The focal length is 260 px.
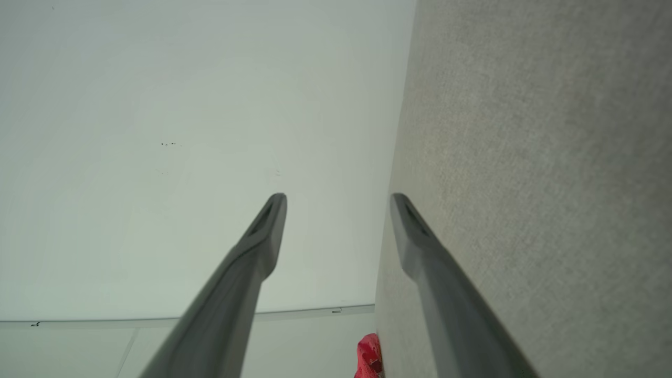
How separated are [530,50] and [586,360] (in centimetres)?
15.9

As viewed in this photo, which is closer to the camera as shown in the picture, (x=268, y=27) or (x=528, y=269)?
(x=528, y=269)

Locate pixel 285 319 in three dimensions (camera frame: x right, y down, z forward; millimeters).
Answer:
(-206, 547, 1044)

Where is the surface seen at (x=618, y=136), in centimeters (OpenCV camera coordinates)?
(11.3, -2.0, 9.6)

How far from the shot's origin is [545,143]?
0.423 feet

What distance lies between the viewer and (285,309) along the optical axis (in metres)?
1.061

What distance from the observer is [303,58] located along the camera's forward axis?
1.735ft

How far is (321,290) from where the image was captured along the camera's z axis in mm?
992

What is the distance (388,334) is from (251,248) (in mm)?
535

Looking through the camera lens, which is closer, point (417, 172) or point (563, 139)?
point (563, 139)

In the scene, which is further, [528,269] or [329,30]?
[329,30]

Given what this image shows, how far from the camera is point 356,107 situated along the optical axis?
590mm

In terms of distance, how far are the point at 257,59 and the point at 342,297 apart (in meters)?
0.888

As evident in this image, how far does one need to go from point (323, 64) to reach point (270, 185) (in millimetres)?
342

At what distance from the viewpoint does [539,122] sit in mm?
131

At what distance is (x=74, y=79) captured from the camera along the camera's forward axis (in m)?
0.524

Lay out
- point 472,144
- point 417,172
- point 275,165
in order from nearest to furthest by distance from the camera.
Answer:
point 472,144, point 417,172, point 275,165

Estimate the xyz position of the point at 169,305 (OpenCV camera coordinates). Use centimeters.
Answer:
(-66.5, 47.5, 100.3)

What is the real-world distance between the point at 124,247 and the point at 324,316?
765 mm

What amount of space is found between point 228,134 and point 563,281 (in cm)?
64.3

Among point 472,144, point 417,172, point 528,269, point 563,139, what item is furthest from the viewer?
point 417,172

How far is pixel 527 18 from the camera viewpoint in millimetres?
132

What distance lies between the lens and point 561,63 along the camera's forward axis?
116 millimetres
